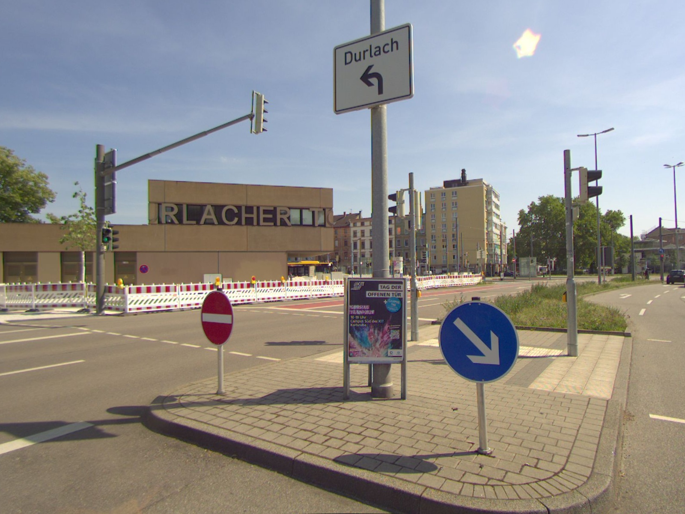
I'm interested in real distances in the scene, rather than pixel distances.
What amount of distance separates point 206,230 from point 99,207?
13.4 meters

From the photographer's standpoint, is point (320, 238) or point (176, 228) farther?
point (320, 238)

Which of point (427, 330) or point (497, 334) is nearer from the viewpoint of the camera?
point (497, 334)

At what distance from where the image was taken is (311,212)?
3217 cm

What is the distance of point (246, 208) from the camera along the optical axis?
30647 millimetres

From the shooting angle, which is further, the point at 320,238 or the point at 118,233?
the point at 320,238

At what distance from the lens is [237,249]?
99.1 feet

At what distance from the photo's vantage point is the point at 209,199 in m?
29.8

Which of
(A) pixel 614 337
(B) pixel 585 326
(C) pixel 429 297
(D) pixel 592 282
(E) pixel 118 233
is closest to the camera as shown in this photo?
(A) pixel 614 337

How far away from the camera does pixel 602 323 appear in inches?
386

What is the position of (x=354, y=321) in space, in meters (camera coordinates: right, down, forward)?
(0.13, 0.65, 4.44)

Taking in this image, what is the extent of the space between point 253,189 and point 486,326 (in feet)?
76.8

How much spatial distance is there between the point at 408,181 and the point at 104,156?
42.6 ft

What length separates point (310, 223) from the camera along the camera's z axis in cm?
3188

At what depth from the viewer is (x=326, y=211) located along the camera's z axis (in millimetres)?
32183

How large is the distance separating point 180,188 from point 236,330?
2209 cm

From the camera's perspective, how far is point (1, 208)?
6139 cm

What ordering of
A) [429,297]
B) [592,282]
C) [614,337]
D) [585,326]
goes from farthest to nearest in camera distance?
[592,282], [429,297], [585,326], [614,337]

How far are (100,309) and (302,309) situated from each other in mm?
7820

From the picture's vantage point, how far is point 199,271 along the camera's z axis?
29436mm

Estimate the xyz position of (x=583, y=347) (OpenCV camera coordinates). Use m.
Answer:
(4.40, 1.59, 7.59)

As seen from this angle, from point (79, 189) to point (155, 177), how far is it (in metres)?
8.01

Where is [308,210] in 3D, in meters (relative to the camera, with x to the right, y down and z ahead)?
(-2.60, -3.34, 32.10)
